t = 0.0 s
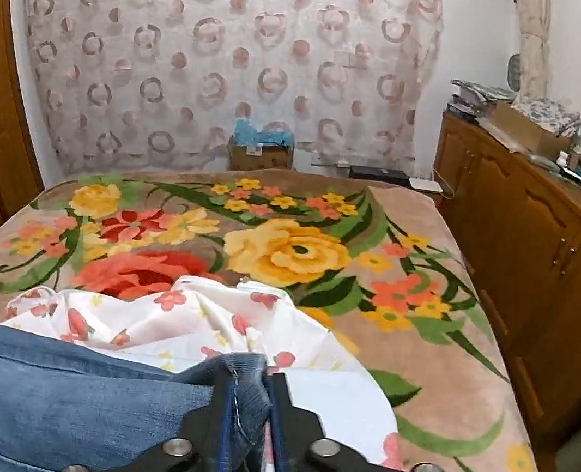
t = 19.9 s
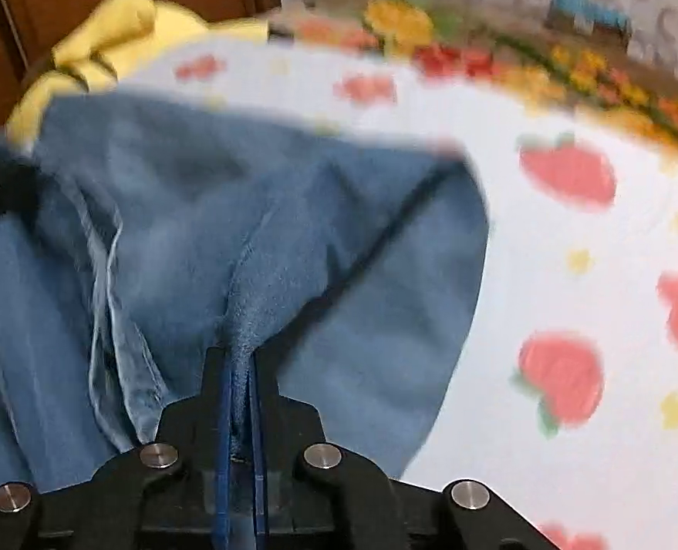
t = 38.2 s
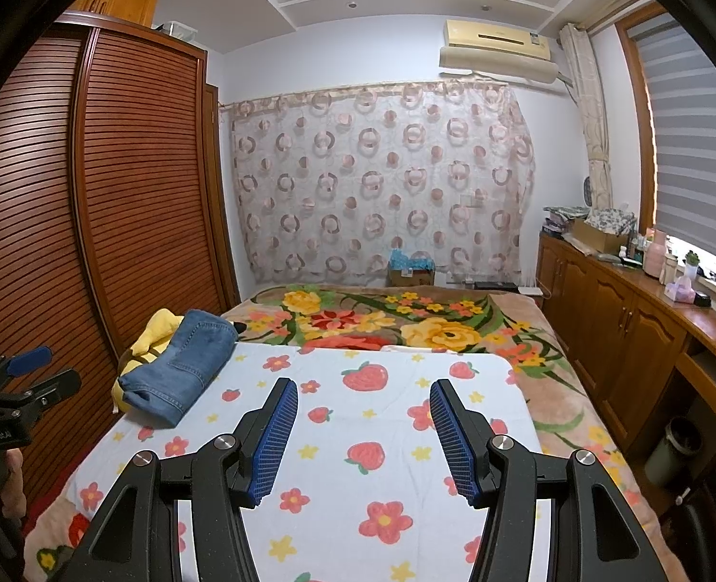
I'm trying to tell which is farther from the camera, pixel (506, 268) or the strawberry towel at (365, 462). pixel (506, 268)
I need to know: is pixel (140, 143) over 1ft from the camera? yes
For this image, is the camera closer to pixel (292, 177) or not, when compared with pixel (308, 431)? no
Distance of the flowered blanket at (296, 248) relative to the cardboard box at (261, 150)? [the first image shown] roughly 3.1ft
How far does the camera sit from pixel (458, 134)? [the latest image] roughly 5.8ft
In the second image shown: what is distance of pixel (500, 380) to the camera roughly 0.6ft
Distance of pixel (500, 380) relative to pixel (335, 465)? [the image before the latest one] roughly 0.4ft
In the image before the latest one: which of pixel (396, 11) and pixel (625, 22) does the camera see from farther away pixel (625, 22)
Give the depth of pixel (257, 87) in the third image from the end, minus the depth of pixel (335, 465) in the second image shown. 5.2ft
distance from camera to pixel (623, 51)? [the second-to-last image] roughly 4.4ft
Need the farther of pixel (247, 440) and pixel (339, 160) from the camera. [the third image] pixel (339, 160)
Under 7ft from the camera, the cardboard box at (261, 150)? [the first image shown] yes
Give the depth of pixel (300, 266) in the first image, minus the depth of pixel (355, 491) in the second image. 2.1ft
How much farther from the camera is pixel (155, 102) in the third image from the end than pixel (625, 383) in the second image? 4.8ft
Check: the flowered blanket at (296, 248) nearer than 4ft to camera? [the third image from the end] yes
